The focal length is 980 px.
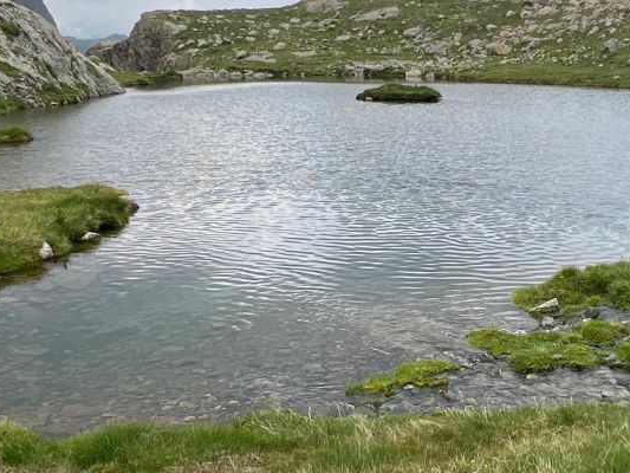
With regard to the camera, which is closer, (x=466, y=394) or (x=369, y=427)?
(x=369, y=427)

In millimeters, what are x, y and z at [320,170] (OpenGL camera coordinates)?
(486, 2914, -43976)

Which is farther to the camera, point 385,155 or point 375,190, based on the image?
point 385,155

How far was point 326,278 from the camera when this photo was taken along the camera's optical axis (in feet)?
78.9

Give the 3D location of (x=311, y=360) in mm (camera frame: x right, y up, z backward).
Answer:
(30, -2221, -17868)

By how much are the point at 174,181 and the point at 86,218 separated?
35.6 feet

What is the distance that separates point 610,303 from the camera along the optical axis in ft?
67.0

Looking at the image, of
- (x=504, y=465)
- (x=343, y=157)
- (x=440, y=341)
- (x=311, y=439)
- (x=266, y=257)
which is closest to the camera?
(x=504, y=465)

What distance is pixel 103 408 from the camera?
52.3ft

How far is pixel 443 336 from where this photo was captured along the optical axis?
61.9 feet

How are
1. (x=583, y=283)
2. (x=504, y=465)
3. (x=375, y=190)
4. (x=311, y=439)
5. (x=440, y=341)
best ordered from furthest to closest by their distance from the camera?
(x=375, y=190), (x=583, y=283), (x=440, y=341), (x=311, y=439), (x=504, y=465)

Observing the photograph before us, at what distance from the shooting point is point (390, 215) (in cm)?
3239

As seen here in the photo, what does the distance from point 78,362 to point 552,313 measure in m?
9.26

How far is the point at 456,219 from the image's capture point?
31413 millimetres

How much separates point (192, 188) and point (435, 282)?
18188 millimetres

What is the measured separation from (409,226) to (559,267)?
693 cm

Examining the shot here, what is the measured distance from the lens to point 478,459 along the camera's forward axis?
9.92 metres

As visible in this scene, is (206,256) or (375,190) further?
(375,190)

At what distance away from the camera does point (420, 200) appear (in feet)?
116

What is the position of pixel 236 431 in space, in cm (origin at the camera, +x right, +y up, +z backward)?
(-93, -252, -1302)

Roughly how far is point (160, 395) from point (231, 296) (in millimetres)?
6301

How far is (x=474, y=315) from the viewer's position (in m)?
20.3

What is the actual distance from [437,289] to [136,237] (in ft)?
36.3
